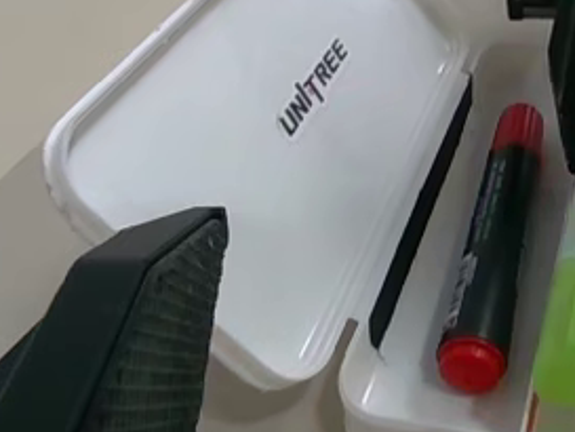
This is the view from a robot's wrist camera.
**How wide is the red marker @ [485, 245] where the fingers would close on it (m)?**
0.016m

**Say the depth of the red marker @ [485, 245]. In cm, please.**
24.7cm

